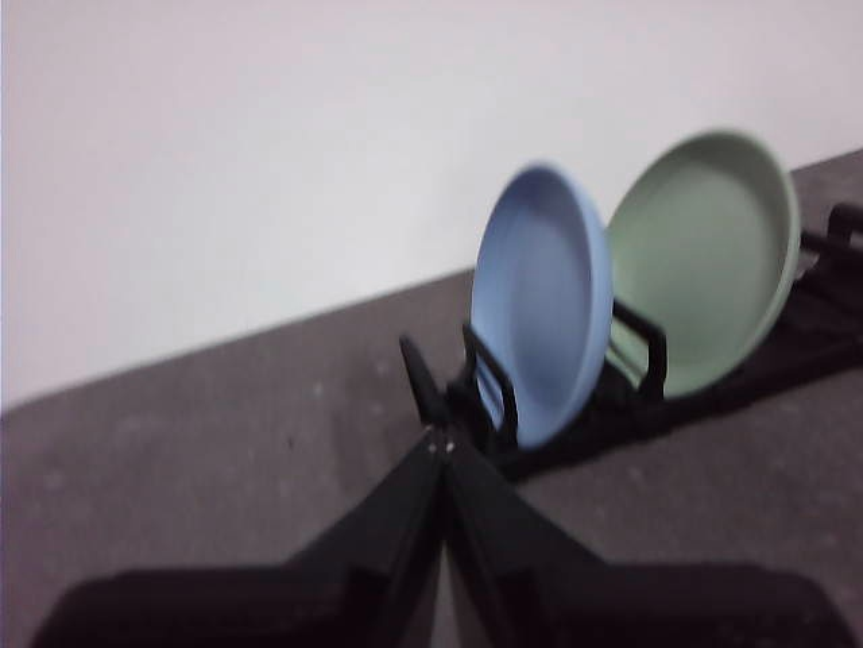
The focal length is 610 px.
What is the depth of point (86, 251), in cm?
67.2
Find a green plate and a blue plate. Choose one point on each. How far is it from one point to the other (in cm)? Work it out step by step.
Green plate: at (705, 228), depth ≈ 45.1 cm
Blue plate: at (544, 297), depth ≈ 44.5 cm
Gap across the image ≈ 13.0 cm
Depth gap = 45.1 − 44.5 = 0.6 cm
Total distance = √(gap across the image² + depth gap²) = √(13.0² + 0.6²) = 13.0 cm
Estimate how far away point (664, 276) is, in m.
0.479
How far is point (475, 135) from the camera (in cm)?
73.6
